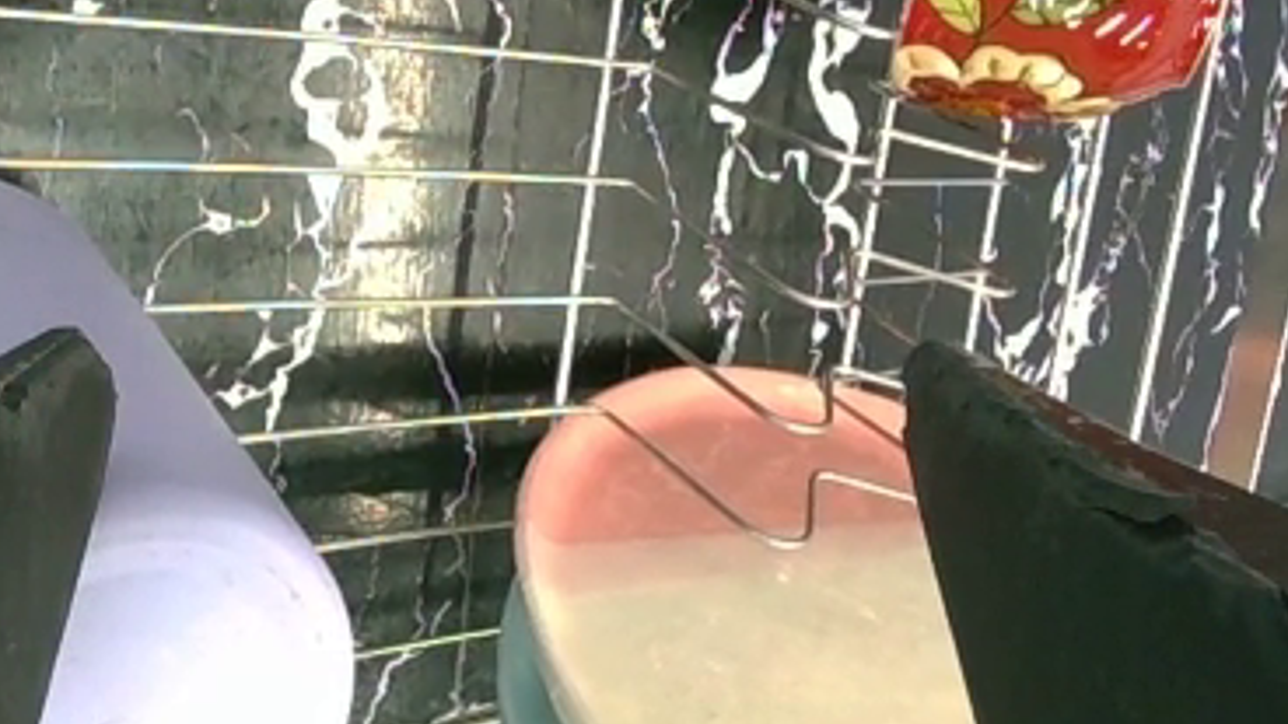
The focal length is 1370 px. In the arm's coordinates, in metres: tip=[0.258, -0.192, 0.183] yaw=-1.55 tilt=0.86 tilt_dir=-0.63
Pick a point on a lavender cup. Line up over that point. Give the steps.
Lavender cup: at (204, 662)
Going straight down, the gripper lands at: (46, 121)
Offset right in the image ≈ -0.029 m, ignoring height (the point only appears right of the landing spot because of the viewpoint)
Offset up in the image ≈ -0.036 m
Image right, in the arm's axes = (cos(yaw), sin(yaw)) = (cos(-1.55), sin(-1.55)) = (0.021, -1.000)
Image up, in the arm's axes = (-sin(yaw), cos(yaw)) = (1.000, 0.021)
Move = offset right * image right + offset up * image up = -0.029 * (0.021, -1.000) + (-0.036) * (1.000, 0.021) = (-0.037, 0.028) m
Goal = tip + move = (0.258, -0.192) + (-0.037, 0.028) = (0.221, -0.164) m
Distance to move = sqrt((-0.037)^2 + 0.028^2) = 0.046 m
Lined up before moving (within 0.02 m)? 0.046 >= 0.02, so no
